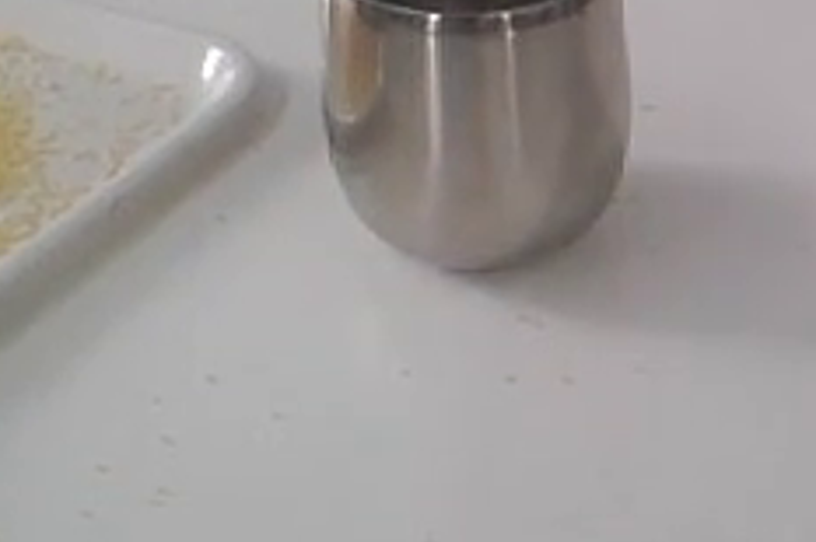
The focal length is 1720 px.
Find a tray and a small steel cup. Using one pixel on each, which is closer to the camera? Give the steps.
Tray: at (131, 99), depth: about 53.1 cm
Small steel cup: at (530, 64), depth: about 42.4 cm
Comparison: 42.4 < 53.1
Closer to the camera: small steel cup
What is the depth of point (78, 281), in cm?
46.3
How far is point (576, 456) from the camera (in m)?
0.403
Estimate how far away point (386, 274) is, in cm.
46.4
